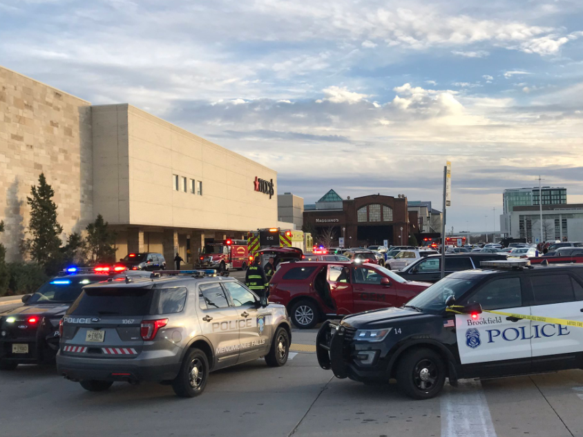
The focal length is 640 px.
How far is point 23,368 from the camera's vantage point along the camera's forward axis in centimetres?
1150

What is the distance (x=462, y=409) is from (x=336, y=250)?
1483 inches

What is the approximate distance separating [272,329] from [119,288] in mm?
3101

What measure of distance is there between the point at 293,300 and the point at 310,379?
20.7 feet

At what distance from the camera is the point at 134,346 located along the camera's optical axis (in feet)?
26.5

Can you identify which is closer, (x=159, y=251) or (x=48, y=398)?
(x=48, y=398)

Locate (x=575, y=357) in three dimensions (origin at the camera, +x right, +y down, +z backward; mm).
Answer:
(3792, 1852, -8525)

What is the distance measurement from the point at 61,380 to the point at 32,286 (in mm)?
24020

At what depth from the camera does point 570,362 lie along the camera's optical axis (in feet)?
27.9

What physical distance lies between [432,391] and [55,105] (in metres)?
36.8

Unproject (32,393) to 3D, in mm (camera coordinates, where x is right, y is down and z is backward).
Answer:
(-3796, 2564, -9389)

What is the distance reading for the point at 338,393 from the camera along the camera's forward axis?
8.78 metres

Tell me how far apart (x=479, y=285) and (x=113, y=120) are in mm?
38607

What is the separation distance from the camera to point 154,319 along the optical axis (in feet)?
26.8

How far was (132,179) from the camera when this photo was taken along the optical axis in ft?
144

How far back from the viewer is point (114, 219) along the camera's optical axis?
43.5 metres

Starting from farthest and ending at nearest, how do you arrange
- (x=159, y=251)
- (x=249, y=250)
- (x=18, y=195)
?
(x=159, y=251) > (x=249, y=250) > (x=18, y=195)

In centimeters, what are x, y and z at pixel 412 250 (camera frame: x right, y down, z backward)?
(730, 197, -3871)

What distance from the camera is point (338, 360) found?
8499mm

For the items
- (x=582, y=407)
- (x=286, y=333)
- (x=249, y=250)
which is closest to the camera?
(x=582, y=407)

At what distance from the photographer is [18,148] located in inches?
1429

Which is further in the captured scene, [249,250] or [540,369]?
[249,250]

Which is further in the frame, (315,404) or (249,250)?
(249,250)
